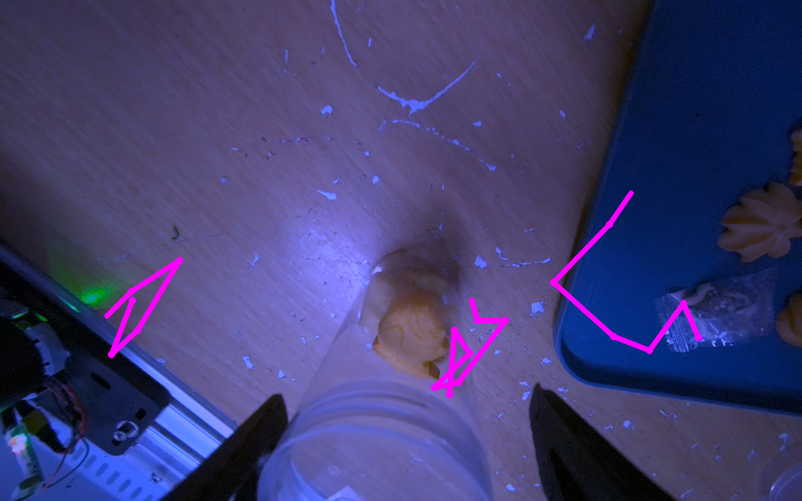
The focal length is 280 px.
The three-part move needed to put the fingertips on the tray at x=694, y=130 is 0.16 m to the right, 0.07 m up and 0.11 m forward.
